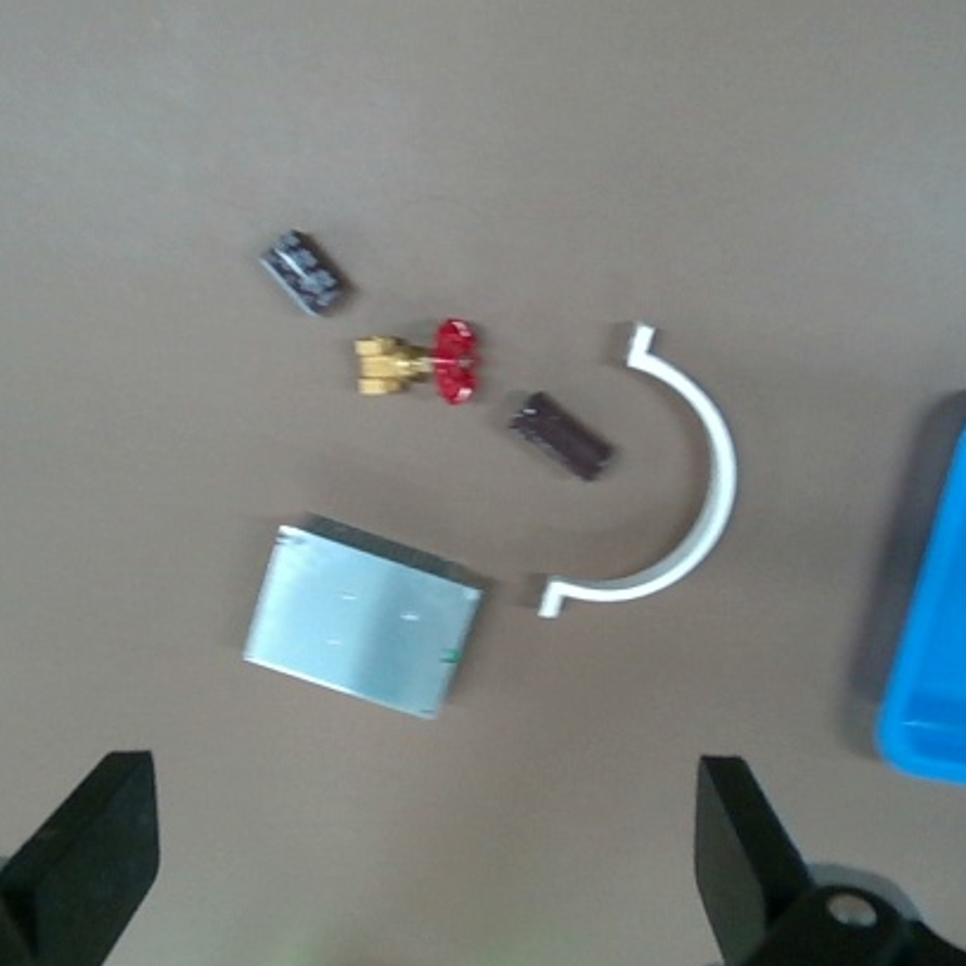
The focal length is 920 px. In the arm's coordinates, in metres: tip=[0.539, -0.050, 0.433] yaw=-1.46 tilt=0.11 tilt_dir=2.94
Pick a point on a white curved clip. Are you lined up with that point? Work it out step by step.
White curved clip: pixel (699, 541)
Going straight down, the gripper lands at: (489, 423)
Error right in the picture: about 0.133 m
Error up in the picture: about -0.075 m
Picture right, in the arm's axes = (cos(yaw), sin(yaw)) = (cos(-1.46), sin(-1.46)) = (0.111, -0.994)
Picture up, in the arm's axes = (-sin(yaw), cos(yaw)) = (0.994, 0.111)
Move = error right * picture right + error up * picture up = 0.133 * (0.111, -0.994) + (-0.075) * (0.994, 0.111) = (-0.060, -0.141) m
Goal = tip + move = (0.539, -0.050) + (-0.060, -0.141) = (0.479, -0.191) m
Length of the move = sqrt((-0.060)^2 + (-0.141)^2) = 0.153 m
Lined up (within 0.02 m)? 0.153 >= 0.02, so no
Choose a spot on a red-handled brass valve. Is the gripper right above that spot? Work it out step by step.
Red-handled brass valve: pixel (394, 363)
Going straight down, the gripper lands at: (489, 423)
Error right in the picture: about -0.058 m
Error up in the picture: about 0.043 m
Picture right, in the arm's axes = (cos(yaw), sin(yaw)) = (cos(-1.46), sin(-1.46)) = (0.111, -0.994)
Picture up, in the arm's axes = (-sin(yaw), cos(yaw)) = (0.994, 0.111)
Move = error right * picture right + error up * picture up = -0.058 * (0.111, -0.994) + 0.043 * (0.994, 0.111) = (0.036, 0.062) m
Goal = tip + move = (0.539, -0.050) + (0.036, 0.062) = (0.575, 0.012) m
Length of the move = sqrt(0.036^2 + 0.062^2) = 0.072 m
Lined up (within 0.02 m)? 0.072 >= 0.02, so no
